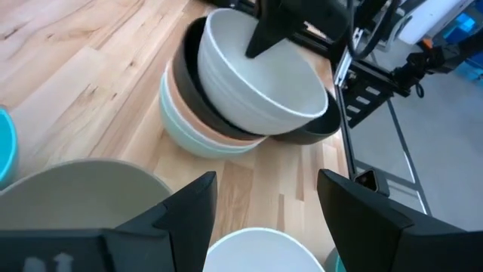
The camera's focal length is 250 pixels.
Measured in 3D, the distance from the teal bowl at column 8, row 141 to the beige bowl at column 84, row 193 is 2.9 inches.
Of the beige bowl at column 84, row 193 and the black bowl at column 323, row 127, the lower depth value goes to the beige bowl.
